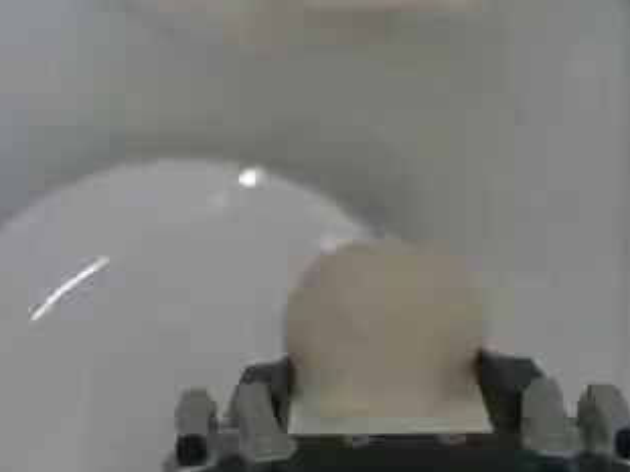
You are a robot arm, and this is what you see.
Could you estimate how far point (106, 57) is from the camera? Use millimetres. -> roughly 401 millimetres
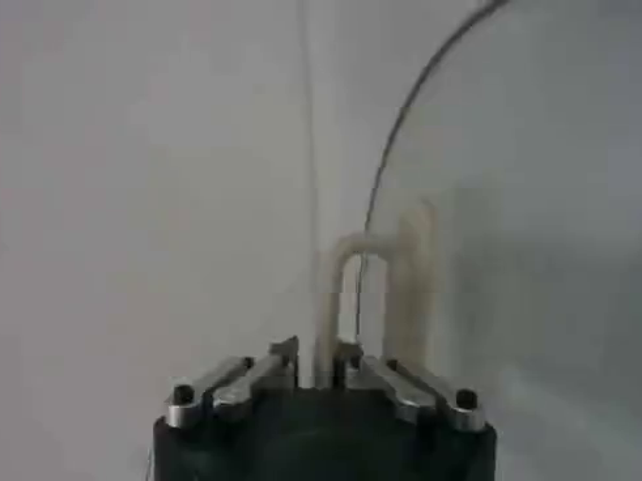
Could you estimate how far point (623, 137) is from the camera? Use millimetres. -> roughly 155 millimetres
